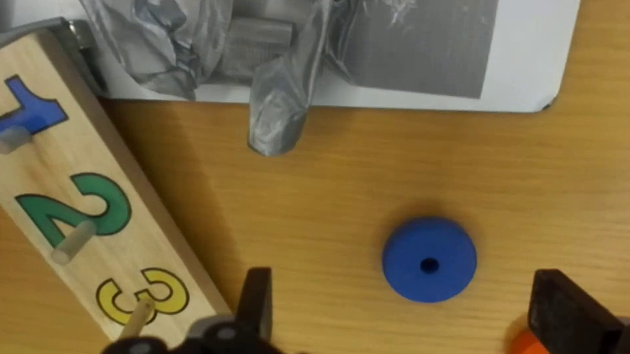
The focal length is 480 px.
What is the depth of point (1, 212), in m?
0.220
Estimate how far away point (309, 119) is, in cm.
18.4
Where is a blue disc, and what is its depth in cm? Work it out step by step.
Position in the image: (428, 251)
Endpoints: (382, 260), (476, 260)
Size in pixels = 476 - 382 = 94 px
Actual size ≈ 3.7 cm
Distance from the camera = focal length × actual size / size in pixels = 480 × 3.7 / 94 = 18.9 cm
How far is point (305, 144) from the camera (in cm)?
18.8
